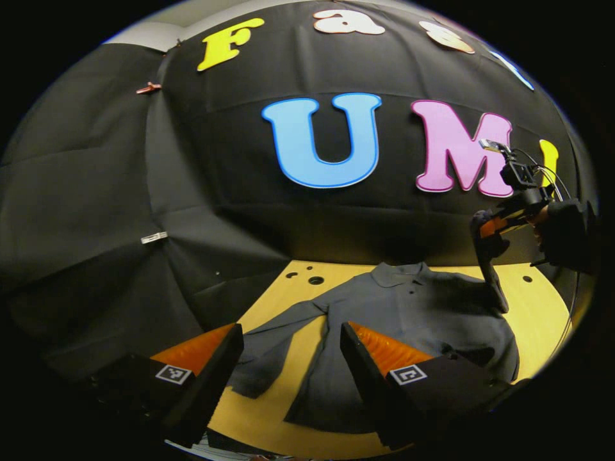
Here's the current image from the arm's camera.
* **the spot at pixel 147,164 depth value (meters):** 0.502
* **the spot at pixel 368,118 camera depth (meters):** 0.442
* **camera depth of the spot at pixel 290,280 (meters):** 0.684
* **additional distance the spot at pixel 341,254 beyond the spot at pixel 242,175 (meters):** 0.106
